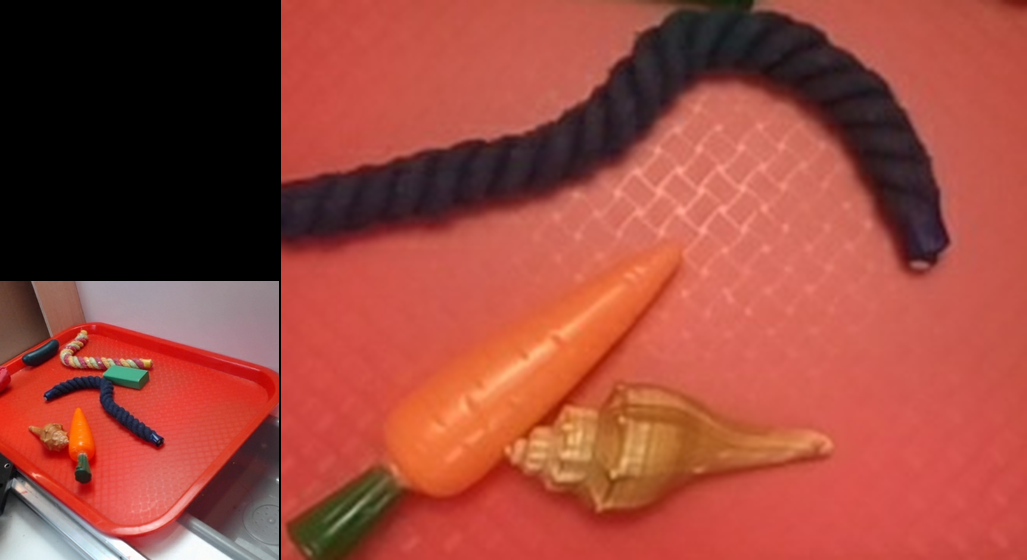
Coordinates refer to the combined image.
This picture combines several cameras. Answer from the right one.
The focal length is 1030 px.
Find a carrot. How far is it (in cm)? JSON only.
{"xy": [487, 409], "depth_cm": 26.5}
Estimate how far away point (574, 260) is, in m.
0.290
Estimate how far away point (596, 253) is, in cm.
29.0
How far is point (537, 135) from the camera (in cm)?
28.4
